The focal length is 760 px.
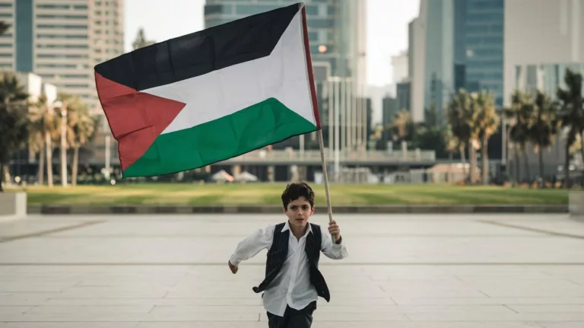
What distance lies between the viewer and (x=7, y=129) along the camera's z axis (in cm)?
6112

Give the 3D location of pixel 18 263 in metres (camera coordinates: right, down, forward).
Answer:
(-4.52, 1.65, 12.60)

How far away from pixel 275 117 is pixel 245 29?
2.40 ft

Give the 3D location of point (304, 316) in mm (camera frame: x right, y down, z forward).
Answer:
(80, 966, 4844)

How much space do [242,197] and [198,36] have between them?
38404 millimetres

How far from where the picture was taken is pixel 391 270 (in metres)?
11.8

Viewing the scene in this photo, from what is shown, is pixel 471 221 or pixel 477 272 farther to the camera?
pixel 471 221

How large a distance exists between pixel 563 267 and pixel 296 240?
841 cm

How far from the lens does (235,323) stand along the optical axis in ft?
24.4

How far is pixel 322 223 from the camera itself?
24.4 meters

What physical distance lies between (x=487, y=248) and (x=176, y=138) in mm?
10679

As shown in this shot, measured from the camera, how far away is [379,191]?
55.9 metres

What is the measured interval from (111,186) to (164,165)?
69.2 meters

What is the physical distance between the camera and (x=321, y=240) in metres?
4.93

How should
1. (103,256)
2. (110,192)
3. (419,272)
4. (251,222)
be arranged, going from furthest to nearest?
(110,192)
(251,222)
(103,256)
(419,272)

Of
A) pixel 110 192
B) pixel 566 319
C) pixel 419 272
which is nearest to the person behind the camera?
pixel 566 319

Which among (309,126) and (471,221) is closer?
(309,126)

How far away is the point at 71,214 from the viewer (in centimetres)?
2989

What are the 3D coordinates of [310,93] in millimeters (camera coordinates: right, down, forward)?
(140, -525, 5723)

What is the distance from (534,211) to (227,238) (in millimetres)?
17700

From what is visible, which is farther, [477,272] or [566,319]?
[477,272]

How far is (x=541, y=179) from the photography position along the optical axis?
74.4 metres

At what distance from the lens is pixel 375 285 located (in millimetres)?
10188
